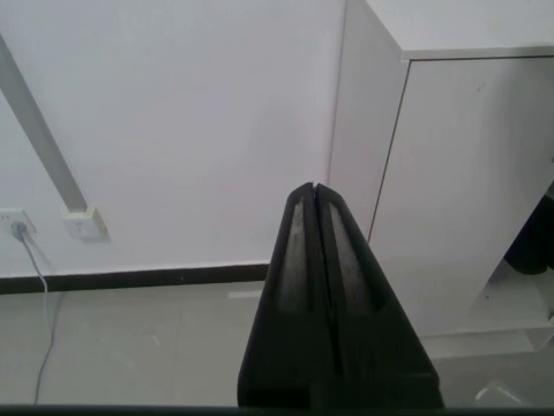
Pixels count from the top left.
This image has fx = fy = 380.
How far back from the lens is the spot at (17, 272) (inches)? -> Maybe 38.0 inches.
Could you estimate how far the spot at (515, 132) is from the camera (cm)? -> Looks like 43.0 centimetres.
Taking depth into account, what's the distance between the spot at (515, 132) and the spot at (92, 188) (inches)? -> Just about 29.6 inches.
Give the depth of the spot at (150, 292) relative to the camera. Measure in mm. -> I'd estimate 1014 millimetres.
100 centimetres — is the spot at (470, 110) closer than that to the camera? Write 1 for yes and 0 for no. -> 1
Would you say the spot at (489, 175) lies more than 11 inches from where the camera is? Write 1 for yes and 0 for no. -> 1
